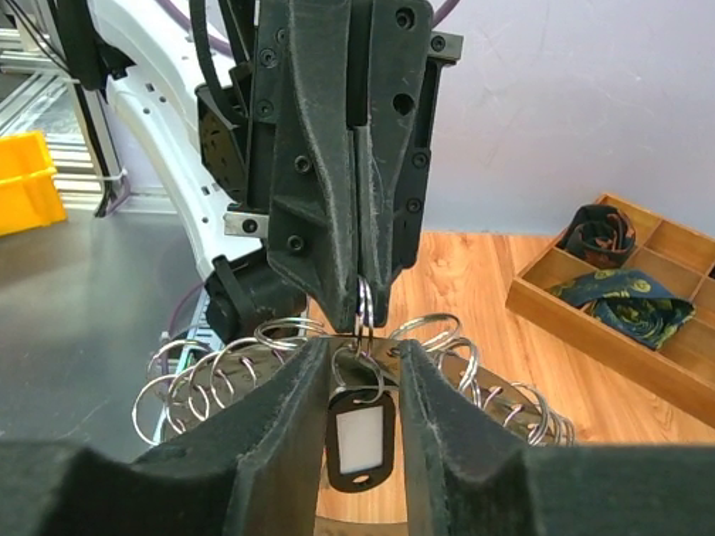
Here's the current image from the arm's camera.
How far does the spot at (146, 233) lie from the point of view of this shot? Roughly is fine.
76 centimetres

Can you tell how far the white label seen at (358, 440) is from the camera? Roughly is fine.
16 centimetres

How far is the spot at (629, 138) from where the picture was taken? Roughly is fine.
74 centimetres

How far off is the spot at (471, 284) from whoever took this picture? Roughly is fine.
70 centimetres

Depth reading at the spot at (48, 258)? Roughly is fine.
71 centimetres

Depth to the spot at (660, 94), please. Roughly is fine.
70 centimetres

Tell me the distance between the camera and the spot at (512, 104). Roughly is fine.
72 centimetres

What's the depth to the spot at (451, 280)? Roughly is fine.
70 centimetres

